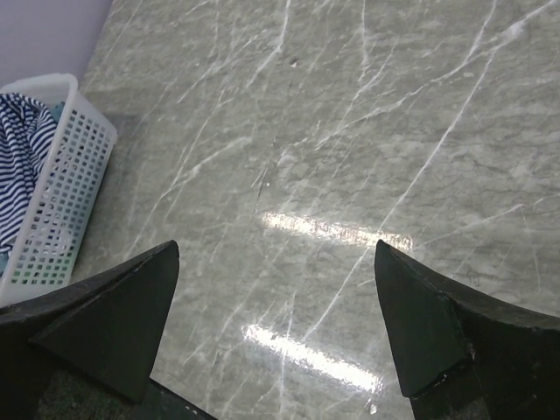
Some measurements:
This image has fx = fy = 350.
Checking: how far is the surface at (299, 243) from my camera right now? 0.359 meters
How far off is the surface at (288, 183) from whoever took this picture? 0.386 meters
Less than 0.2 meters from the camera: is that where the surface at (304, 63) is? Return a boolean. false
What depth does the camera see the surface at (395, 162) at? 0.334 meters
